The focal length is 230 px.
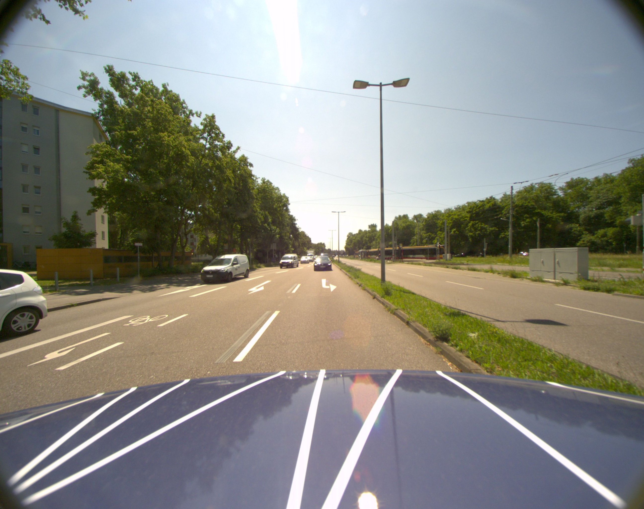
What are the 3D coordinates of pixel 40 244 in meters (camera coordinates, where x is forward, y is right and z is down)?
(30.37, -38.01, -1.61)

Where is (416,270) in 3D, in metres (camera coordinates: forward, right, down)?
(23.71, 9.75, 1.35)

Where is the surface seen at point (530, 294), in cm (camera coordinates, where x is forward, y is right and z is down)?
(915, 838, 151)

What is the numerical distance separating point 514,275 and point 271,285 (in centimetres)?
1464

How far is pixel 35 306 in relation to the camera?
5.18 metres

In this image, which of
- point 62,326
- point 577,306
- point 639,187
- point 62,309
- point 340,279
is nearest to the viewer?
point 62,326

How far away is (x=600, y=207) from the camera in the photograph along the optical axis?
2401 inches

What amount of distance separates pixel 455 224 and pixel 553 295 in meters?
70.0

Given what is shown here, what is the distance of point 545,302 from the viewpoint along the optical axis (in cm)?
758

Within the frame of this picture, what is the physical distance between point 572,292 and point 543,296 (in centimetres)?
233

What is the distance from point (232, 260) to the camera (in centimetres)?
1525

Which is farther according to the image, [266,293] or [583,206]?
[583,206]

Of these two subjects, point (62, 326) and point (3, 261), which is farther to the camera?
point (3, 261)

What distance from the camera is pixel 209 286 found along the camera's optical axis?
13.3 m

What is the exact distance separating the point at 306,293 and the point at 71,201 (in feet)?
141

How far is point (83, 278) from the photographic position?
54.8ft

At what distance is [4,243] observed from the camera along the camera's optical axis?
26.7 m

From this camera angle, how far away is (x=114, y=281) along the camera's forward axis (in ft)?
50.6

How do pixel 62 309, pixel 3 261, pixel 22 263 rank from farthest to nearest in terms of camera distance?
pixel 3 261 > pixel 22 263 > pixel 62 309

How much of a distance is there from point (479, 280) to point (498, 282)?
4.67 ft

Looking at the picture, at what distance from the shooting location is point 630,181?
49.6 meters

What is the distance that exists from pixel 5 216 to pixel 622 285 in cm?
5659

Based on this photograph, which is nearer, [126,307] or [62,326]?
[62,326]
